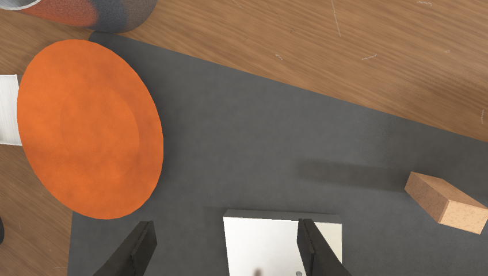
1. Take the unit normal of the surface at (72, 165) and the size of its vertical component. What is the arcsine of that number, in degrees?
68°
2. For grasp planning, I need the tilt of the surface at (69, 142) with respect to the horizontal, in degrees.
0°
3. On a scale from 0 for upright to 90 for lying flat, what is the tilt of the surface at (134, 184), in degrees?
65°
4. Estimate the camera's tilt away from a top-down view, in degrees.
19°
